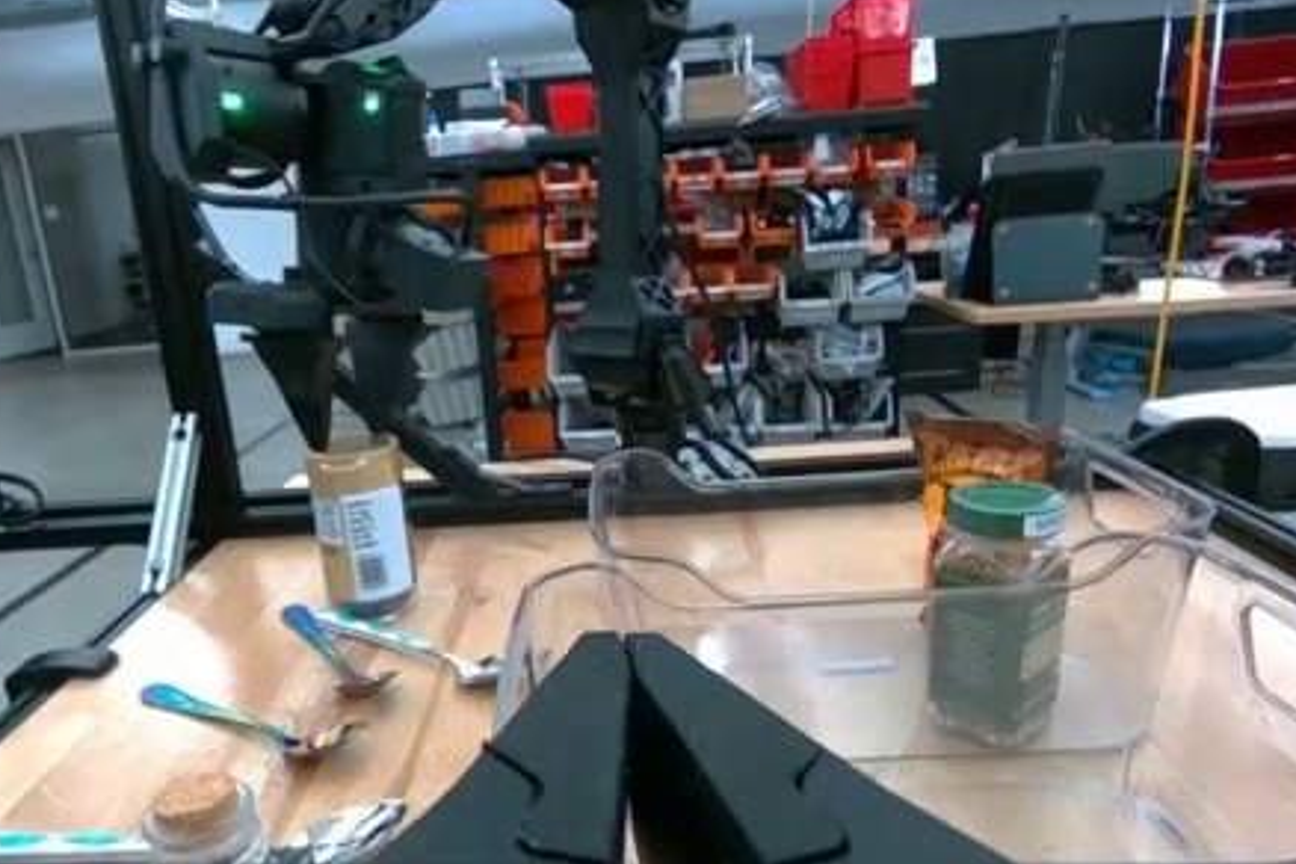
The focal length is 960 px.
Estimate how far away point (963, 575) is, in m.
0.405
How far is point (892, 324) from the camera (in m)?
2.221
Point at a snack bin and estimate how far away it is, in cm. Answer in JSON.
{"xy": [1253, 738], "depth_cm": 40.9}
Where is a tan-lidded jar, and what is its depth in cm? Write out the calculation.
Location: (365, 554)
Edge pixels: (319, 533), (407, 522)
Apparent size = sqrt((407 - 319)**2 + (533 - 522)**2) = 89 px
Actual size ~ 5.5 cm
Depth = focal length * actual size / apparent size = 960 * 5.5 / 89 = 59.3 cm
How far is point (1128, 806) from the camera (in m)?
0.374
